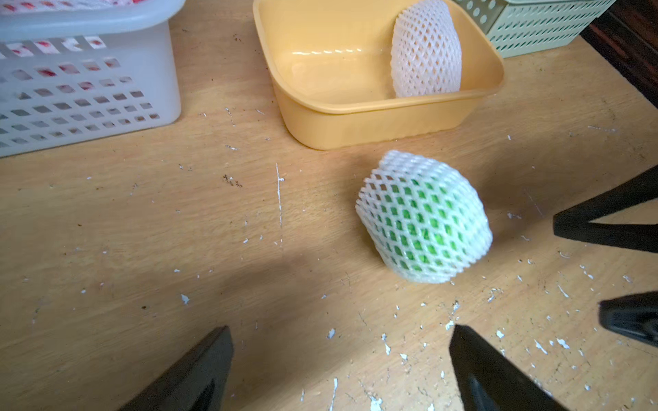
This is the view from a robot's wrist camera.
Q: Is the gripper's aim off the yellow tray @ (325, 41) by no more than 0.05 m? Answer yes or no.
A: no
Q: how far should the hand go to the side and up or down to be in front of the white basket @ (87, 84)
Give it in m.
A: The move is 0.158 m left and 0.088 m up.
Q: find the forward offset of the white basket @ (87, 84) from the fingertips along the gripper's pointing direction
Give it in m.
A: Around 0.101 m to go.
